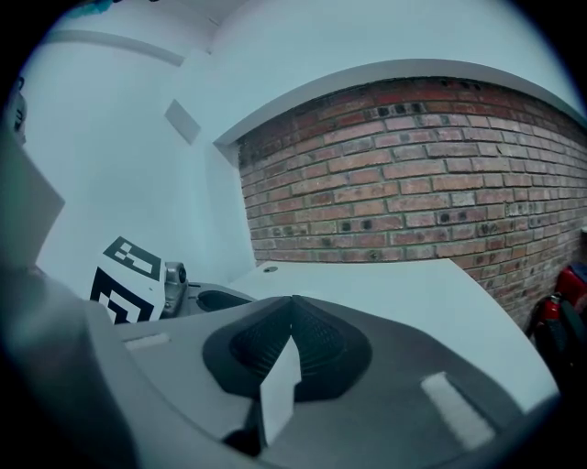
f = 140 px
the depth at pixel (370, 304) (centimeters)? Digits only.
28.4
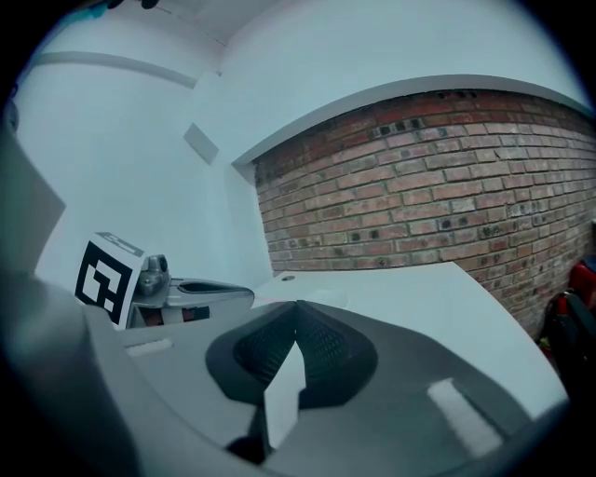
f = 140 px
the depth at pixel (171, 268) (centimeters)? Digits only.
52.7
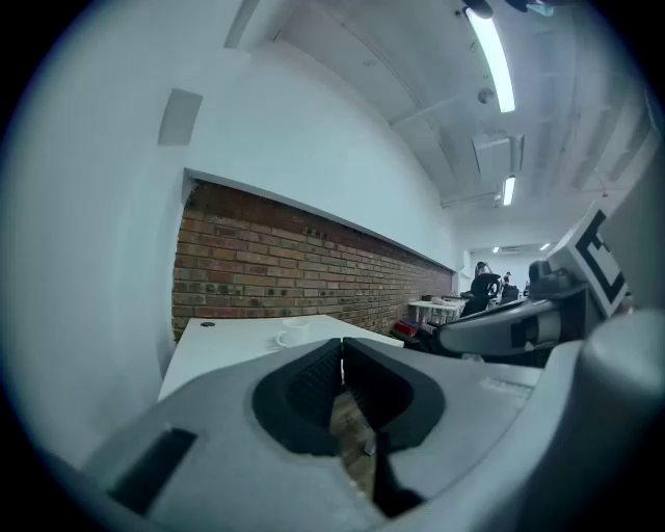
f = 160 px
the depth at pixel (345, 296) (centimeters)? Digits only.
121.7
